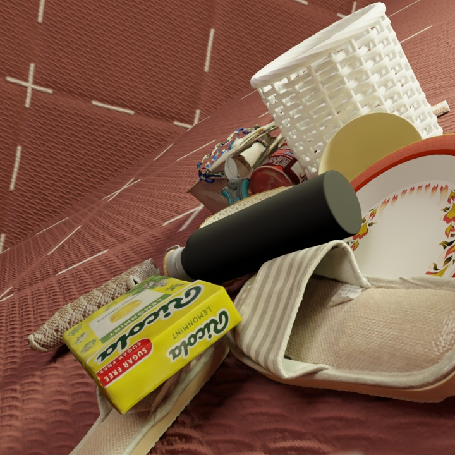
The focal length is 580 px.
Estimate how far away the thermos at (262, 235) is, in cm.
56.8
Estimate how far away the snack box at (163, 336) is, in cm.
52.4
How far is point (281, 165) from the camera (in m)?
0.846
